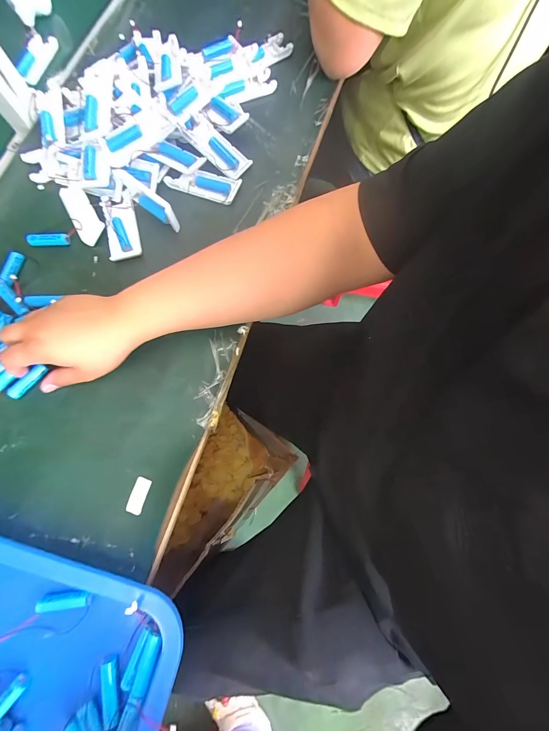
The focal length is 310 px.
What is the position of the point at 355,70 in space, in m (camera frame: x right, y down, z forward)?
(0.121, -0.446, 0.465)

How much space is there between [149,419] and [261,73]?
1.806 ft

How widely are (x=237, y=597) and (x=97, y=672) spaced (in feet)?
0.657

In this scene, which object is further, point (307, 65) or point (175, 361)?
point (307, 65)

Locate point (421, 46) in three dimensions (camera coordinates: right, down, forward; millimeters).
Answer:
(217, -471, 456)

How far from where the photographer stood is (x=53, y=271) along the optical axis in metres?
0.408

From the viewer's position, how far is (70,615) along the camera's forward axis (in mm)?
295

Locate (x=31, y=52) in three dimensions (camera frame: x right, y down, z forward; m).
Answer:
(-0.415, -0.537, 0.528)

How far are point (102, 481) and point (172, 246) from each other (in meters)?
0.306

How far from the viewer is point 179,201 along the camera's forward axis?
17.03 inches

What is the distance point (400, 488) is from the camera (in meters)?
0.274

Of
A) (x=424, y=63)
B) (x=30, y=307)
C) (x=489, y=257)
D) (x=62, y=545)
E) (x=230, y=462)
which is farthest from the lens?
(x=230, y=462)

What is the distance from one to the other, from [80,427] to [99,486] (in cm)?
7.2

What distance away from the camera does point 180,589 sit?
0.470 meters

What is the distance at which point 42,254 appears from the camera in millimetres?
414

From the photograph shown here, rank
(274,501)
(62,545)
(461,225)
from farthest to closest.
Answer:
(274,501) > (62,545) > (461,225)

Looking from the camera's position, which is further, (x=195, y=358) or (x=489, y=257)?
(x=195, y=358)

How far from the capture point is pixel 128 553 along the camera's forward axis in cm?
32.0

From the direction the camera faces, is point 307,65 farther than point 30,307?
Yes

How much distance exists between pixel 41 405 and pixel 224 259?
0.273 meters

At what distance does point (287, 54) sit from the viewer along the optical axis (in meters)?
0.500

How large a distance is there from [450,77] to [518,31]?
8.5 centimetres

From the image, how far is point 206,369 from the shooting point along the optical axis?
1.227ft
